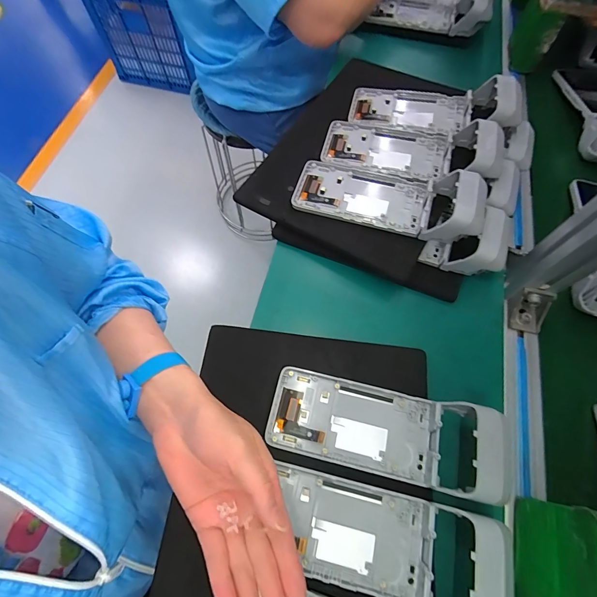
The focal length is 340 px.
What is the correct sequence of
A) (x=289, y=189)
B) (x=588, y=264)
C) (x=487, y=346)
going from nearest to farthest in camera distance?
(x=588, y=264), (x=487, y=346), (x=289, y=189)

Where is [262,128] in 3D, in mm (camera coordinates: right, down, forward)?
(-81, -388, 771)

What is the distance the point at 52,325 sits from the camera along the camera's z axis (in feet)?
0.816

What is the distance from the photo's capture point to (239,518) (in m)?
0.268

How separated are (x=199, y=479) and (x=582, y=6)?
0.711 m

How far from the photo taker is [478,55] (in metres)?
0.575

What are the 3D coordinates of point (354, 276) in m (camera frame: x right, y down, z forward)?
(0.072, -0.029, 0.436)

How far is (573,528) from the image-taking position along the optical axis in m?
0.254

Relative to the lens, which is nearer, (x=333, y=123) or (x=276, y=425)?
(x=276, y=425)

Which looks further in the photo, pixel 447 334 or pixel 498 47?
pixel 498 47

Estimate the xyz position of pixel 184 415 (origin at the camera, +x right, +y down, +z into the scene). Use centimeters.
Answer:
(-9.5, 9.8, 28.1)

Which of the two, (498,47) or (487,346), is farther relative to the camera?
(498,47)

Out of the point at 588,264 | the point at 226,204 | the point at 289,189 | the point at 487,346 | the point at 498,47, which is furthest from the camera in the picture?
the point at 226,204

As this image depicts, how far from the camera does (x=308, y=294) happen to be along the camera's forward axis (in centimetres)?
46.8

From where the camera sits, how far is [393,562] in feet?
0.972

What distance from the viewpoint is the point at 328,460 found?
32.8 centimetres

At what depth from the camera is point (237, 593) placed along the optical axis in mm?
244

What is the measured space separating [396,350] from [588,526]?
7.83 inches

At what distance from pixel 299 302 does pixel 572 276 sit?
0.307 meters

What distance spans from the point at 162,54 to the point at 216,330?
1.413 m

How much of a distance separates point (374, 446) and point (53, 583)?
0.265 m

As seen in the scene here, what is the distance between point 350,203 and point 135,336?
0.965 ft

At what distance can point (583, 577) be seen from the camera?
0.782ft
